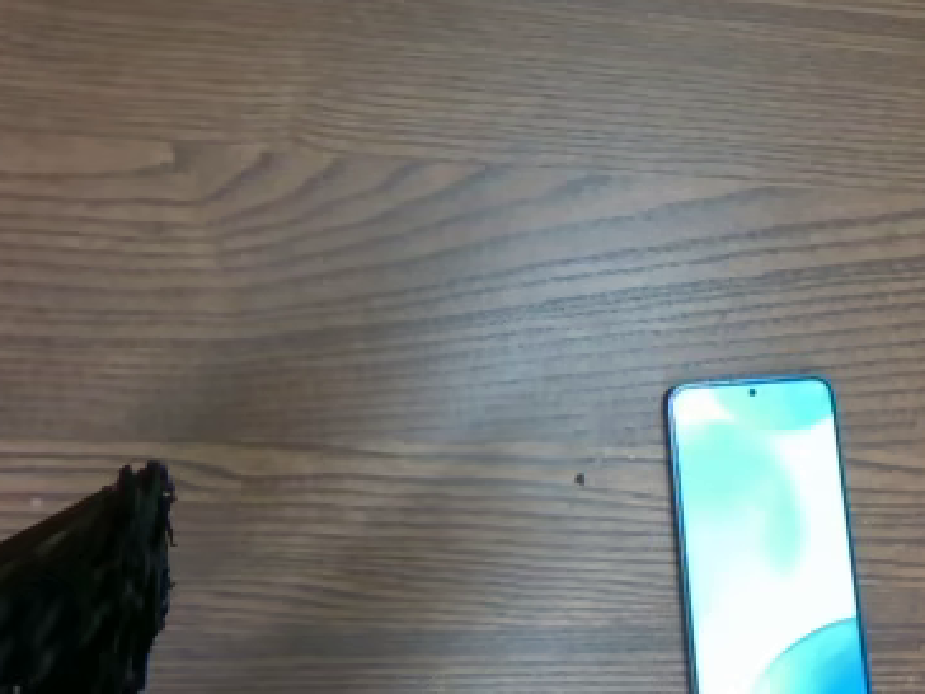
Which way is the phone, left or right of the gripper jaws? Answer: Right
